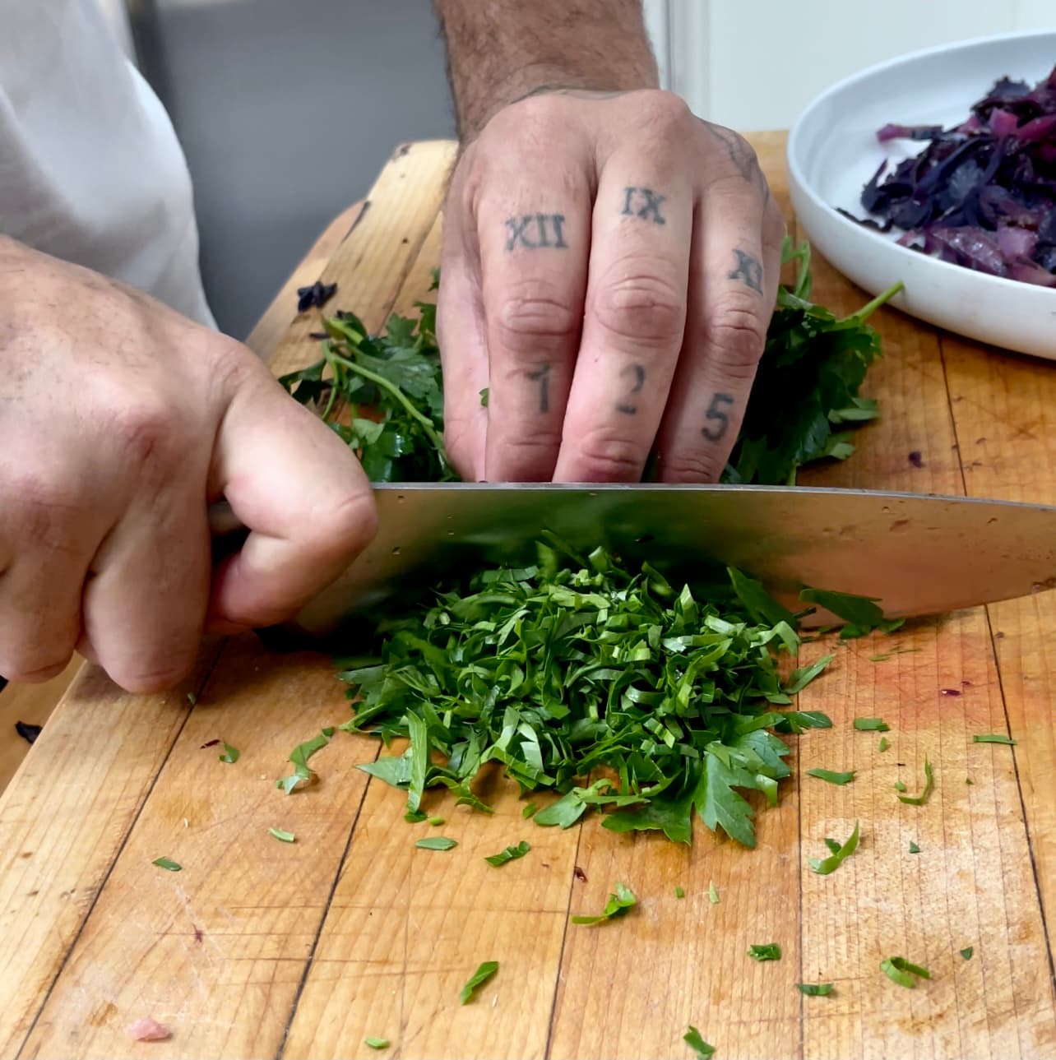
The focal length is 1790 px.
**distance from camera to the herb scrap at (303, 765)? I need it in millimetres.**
around 409mm

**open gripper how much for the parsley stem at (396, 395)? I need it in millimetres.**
around 3mm

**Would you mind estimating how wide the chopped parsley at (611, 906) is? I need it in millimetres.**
around 5mm

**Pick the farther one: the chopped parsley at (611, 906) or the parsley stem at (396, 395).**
the parsley stem

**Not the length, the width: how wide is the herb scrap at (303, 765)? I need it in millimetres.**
around 7mm

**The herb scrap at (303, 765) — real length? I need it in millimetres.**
around 17mm

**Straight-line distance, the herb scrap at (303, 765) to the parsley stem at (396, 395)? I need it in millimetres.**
around 125mm

